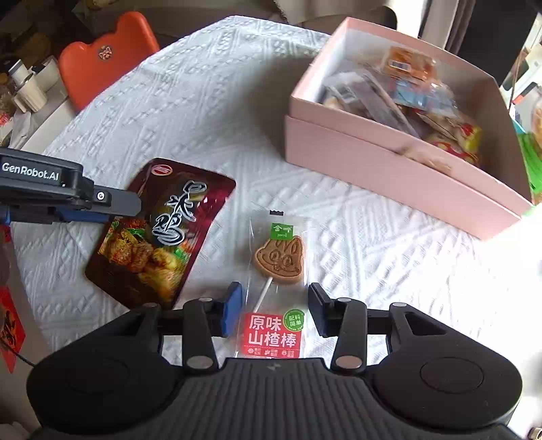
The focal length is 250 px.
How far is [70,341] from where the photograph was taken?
154mm

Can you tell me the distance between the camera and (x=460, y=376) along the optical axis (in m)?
0.041

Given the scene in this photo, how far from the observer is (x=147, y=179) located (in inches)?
7.89

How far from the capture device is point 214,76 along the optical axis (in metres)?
0.267

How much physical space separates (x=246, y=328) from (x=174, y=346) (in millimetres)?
61

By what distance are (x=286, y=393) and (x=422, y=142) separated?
14.9cm

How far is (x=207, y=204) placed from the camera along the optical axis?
191 mm

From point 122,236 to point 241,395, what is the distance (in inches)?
7.20

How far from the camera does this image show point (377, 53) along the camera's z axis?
0.776 ft

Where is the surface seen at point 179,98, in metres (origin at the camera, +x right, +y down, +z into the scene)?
(-0.112, -0.153, 0.255)

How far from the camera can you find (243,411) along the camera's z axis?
4.1 cm

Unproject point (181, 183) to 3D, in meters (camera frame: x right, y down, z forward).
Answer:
(-0.076, -0.037, 0.197)

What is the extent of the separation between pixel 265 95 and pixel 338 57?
4.09 inches

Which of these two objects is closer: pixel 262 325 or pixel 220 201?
pixel 262 325

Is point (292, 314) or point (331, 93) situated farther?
point (331, 93)

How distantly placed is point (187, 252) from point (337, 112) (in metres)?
0.141

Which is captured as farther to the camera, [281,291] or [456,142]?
[456,142]

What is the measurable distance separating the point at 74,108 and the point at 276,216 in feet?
2.758

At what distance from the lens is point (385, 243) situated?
17.7cm

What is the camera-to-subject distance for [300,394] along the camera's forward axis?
46 mm

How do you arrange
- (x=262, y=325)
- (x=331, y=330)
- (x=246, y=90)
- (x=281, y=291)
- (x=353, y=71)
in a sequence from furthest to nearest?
(x=246, y=90) > (x=353, y=71) > (x=281, y=291) > (x=262, y=325) > (x=331, y=330)

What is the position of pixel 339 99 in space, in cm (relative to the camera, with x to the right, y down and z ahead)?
(5.7, -11.4, 19.8)

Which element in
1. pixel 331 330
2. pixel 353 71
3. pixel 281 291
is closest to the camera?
pixel 331 330
